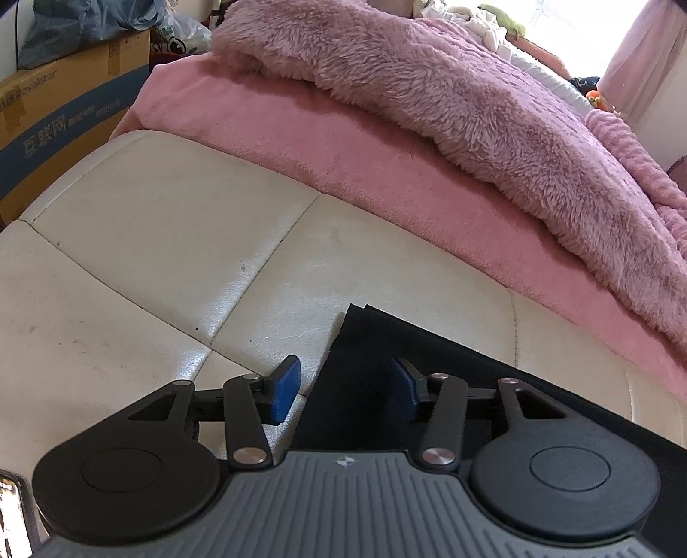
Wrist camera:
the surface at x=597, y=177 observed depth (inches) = 9.8
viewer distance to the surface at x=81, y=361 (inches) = 5.0
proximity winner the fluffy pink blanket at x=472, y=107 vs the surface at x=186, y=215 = surface at x=186, y=215
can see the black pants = 1.
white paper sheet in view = 0.
